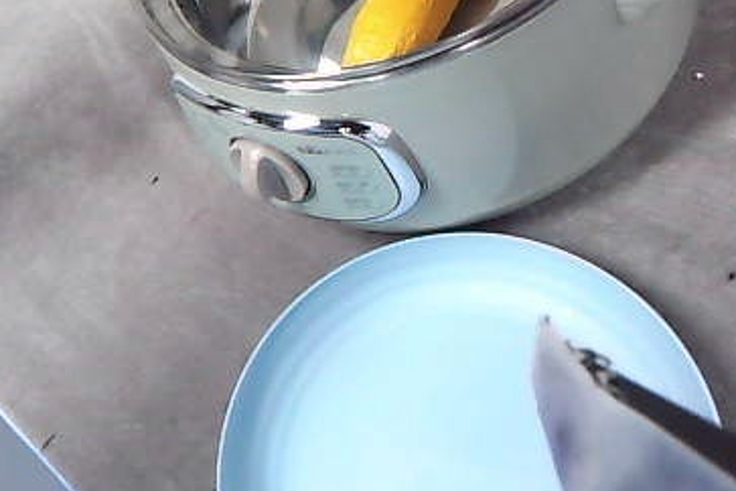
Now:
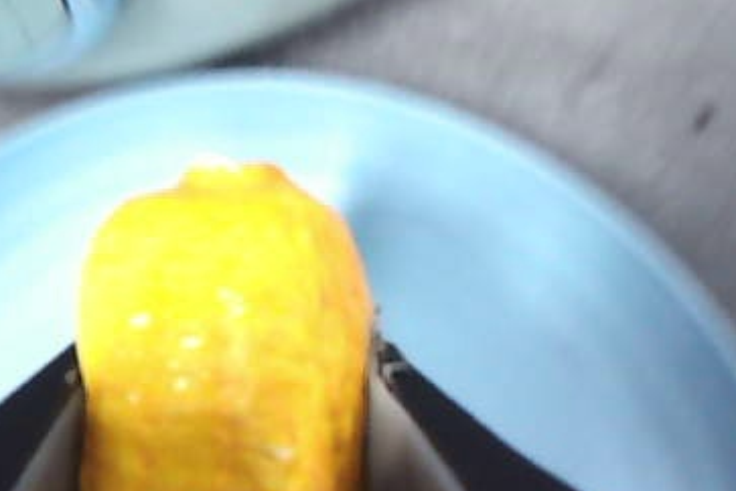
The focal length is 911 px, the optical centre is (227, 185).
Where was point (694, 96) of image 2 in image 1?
[729, 263]
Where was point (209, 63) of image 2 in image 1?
[465, 225]
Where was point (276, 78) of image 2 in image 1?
[496, 233]
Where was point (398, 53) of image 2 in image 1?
[568, 229]
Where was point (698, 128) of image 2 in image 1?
[728, 280]
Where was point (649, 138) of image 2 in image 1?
[700, 282]
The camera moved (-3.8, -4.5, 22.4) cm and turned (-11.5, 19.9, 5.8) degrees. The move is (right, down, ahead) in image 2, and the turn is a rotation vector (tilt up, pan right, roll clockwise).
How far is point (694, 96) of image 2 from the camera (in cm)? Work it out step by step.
Match in image 1: (729, 263)
Lens distortion: small
Corrected for the turn = (729, 263) rotated by (11.5, -19.9, -5.8) degrees = (368, 49)
Disparity in x = 368 - 694 = -326 px
Pixels from centre = 368 - 227 = 141 px
Depth = (focal length * move right - pixels from centre * move ahead) / disparity = (911 * (-3.8) - 141 * 22.4) / (-326) = (-3461.8 - 3158.4) / (-326) = -6620.2 / (-326) = 20.3 cm
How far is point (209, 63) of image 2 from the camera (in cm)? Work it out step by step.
Match in image 1: (465, 225)
Lens distortion: small
Corrected for the turn = (465, 225) rotated by (11.5, -19.9, -5.8) degrees = (137, 33)
Disparity in x = 137 - 209 = -72 px
Pixels from centre = 137 - 227 = -90 px
Depth = (focal length * move right - pixels from centre * move ahead) / disparity = (911 * (-3.8) - (-90) * 22.4) / (-72) = (-3461.8 - (-2016)) / (-72) = -1445.8 / (-72) = 20.1 cm
